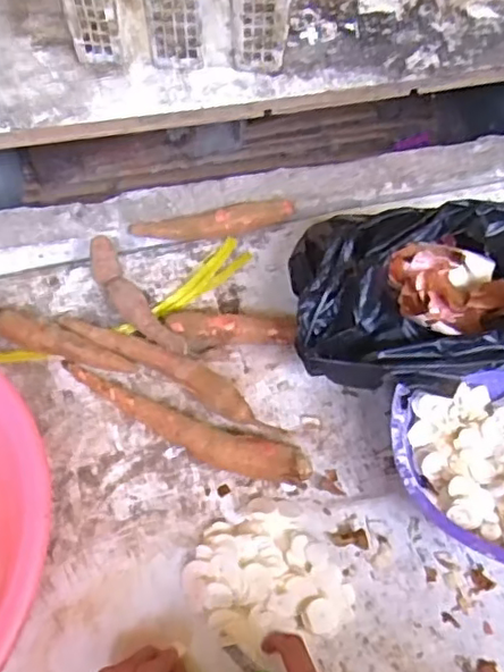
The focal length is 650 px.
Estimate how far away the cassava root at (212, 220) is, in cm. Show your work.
Edges: (132, 234), (293, 203)
Real size ≈ 20.0 cm
Size in pixels = sqrt((293 - 132)^2 + (234 - 203)^2) = 164 px
Depth = focal length * real size / size in pixels = 650 * 20.0 / 164 = 79.3 cm
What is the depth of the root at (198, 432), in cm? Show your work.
Edges: (71, 375), (308, 463)
Real size ≈ 24.6 cm
Size in pixels = sqrt((308 - 71)^2 + (463 - 375)^2) = 253 px
Depth = focal length * real size / size in pixels = 650 * 24.6 / 253 = 63.2 cm
